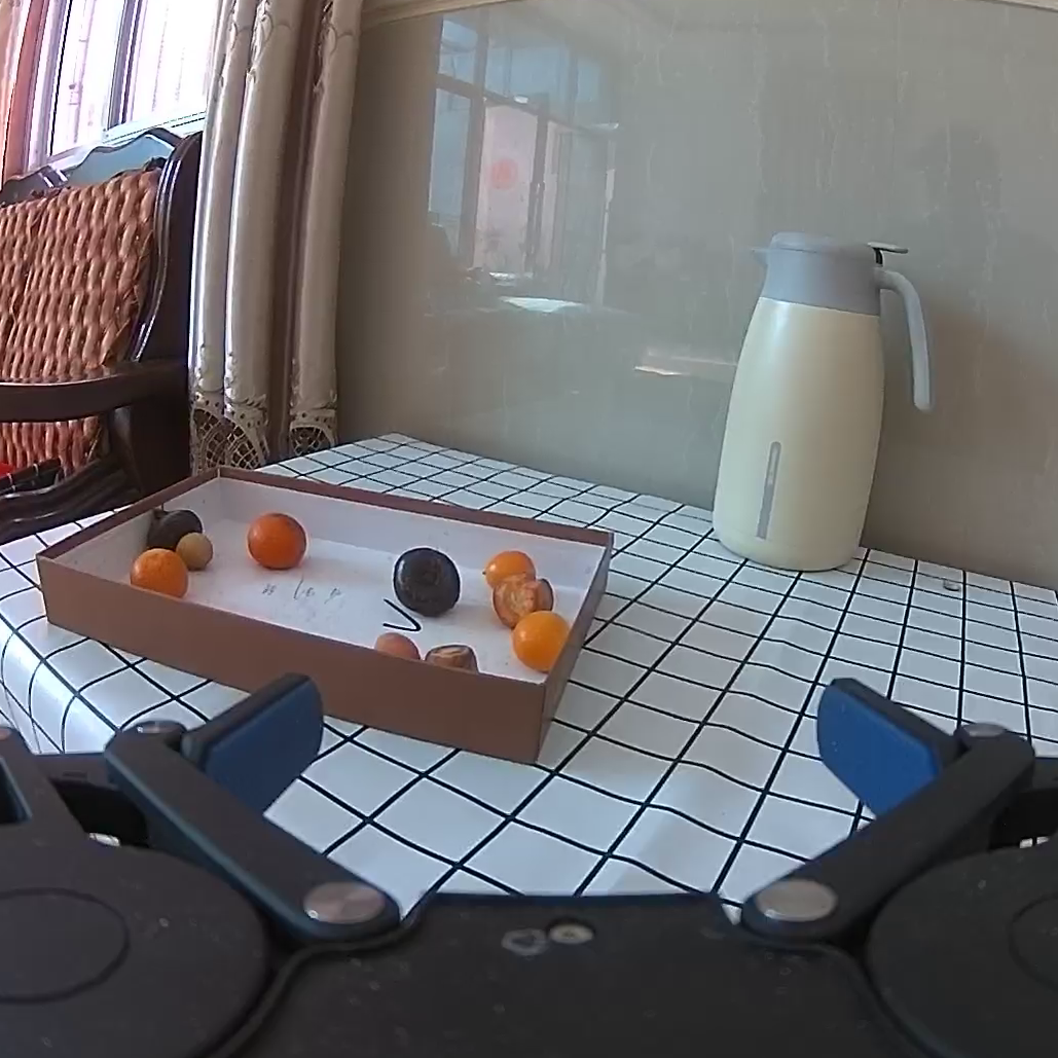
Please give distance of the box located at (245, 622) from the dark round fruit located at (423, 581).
13.5 cm
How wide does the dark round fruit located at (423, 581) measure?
4.3 cm
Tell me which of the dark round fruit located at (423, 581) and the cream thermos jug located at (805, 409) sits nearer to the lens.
the dark round fruit
